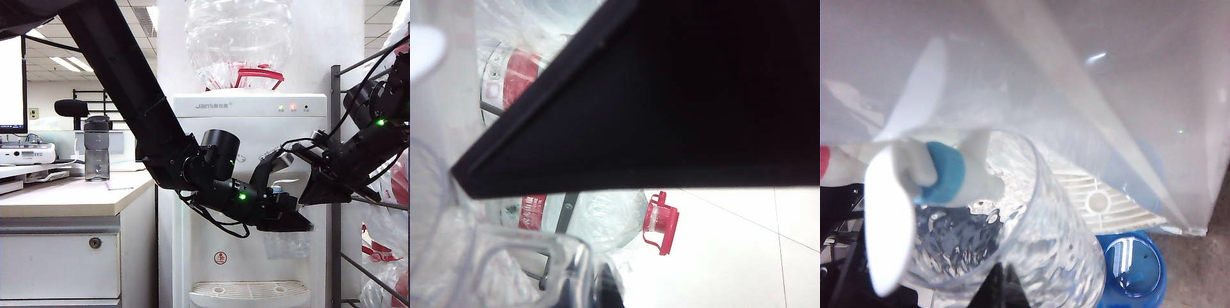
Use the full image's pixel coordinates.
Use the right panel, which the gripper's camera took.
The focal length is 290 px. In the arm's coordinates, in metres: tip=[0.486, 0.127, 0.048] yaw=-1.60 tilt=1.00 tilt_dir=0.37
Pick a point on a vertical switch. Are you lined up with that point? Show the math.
Vertical switch: at (887, 224)
Where the gripper would land if it went straight down: (1070, 264)
Gap right in the picture ≈ -0.013 m
Gap up in the picture ≈ 0.011 m
Picture right, in the arm's axes = (cos(yaw), sin(yaw)) = (cos(-1.60), sin(-1.60)) = (-0.029, -1.000)
Picture up, in the arm's axes = (-sin(yaw), cos(yaw)) = (1.000, -0.029)
Move = gap right × picture right + gap up × picture up = -0.013 × (-0.029, -1.000) + 0.011 × (1.000, -0.029) = (0.011, 0.013) m
Goal = tip + move = (0.486, 0.127) + (0.011, 0.013) = (0.497, 0.140) m
Length of the move = √(0.011² + 0.013²) = 0.017 m
Lined up (within 0.02 m)? 0.017 < 0.02, so yes
